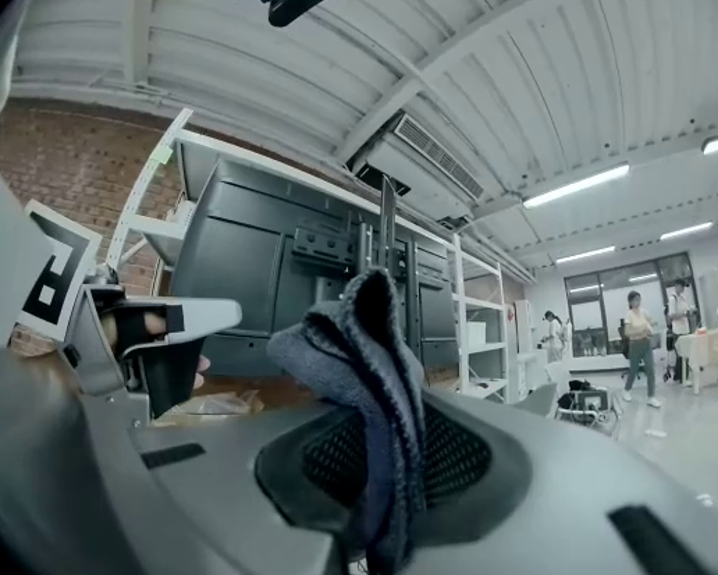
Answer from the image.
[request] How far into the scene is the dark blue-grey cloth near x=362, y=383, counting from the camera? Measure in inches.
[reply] 3.2 in
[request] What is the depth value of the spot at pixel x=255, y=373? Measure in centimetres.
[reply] 53.5 cm
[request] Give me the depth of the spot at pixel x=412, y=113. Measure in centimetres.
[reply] 142.0 cm
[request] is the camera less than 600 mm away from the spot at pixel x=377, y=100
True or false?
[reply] False
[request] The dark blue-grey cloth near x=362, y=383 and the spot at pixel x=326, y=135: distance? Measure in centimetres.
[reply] 227.5 cm
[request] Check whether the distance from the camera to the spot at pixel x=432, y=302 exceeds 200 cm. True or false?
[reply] False
